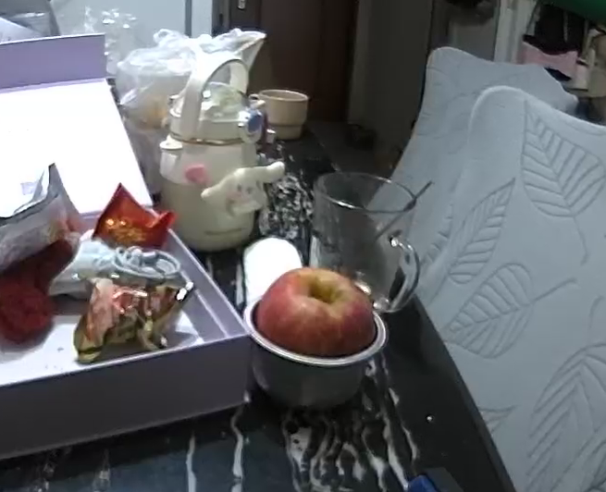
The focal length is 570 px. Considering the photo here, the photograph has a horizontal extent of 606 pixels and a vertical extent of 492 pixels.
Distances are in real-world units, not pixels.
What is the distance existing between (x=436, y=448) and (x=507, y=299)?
0.764 feet

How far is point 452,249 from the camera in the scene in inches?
25.28

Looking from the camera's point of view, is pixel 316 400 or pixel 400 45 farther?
pixel 400 45

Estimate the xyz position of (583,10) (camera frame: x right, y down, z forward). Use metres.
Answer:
(0.988, -0.817, 1.678)

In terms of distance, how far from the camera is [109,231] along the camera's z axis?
45.6 cm

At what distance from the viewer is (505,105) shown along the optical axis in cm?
60.8

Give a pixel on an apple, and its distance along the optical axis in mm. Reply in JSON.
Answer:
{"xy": [321, 310], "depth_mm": 353}

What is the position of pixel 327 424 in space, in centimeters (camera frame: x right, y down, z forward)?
(1.9, 12.0, 37.3)

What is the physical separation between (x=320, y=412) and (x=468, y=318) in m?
0.262

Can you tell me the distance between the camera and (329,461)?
13.50 inches

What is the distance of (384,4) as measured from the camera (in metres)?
3.543

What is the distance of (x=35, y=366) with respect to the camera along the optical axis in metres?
0.377

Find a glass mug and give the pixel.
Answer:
(356, 231)

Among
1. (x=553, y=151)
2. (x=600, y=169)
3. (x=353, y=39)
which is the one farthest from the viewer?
(x=353, y=39)

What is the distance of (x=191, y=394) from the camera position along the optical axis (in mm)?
354

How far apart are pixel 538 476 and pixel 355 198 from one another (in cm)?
29.0

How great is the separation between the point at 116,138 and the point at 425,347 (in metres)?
0.369

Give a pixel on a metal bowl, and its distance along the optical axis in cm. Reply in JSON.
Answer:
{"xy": [315, 370], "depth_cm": 35.1}

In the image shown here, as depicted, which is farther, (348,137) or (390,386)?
(348,137)

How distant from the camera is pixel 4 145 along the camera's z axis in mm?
514
